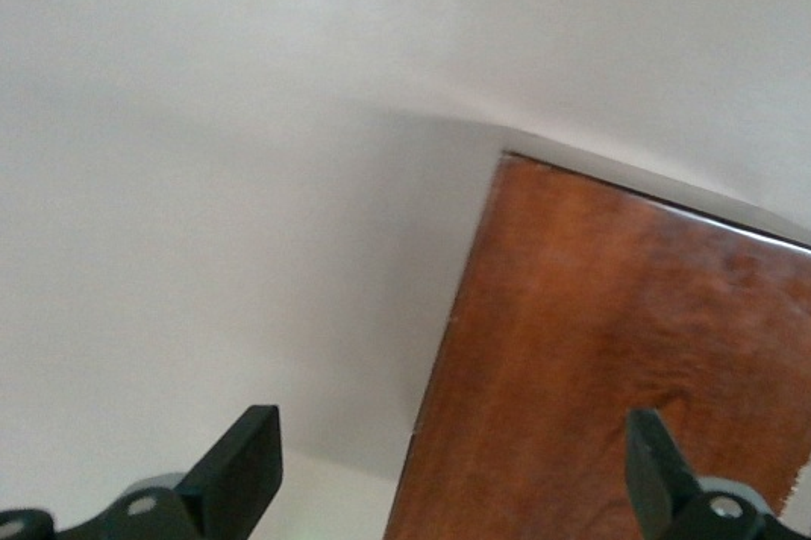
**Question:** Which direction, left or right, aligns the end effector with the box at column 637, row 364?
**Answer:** Right, that's it.

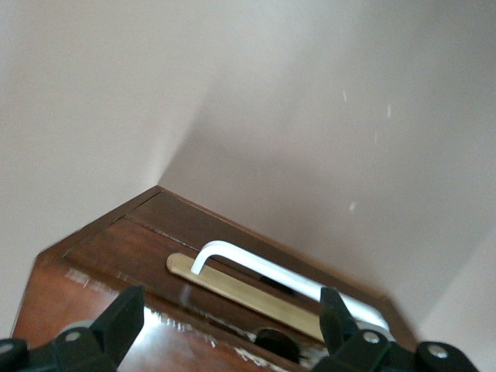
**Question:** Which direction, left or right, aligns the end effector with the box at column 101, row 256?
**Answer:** Left, that's it.

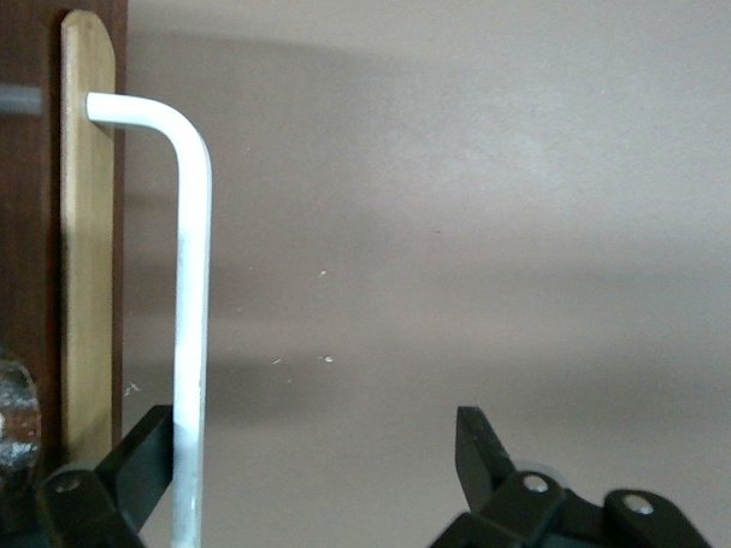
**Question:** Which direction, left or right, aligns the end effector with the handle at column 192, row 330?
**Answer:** Left, that's it.

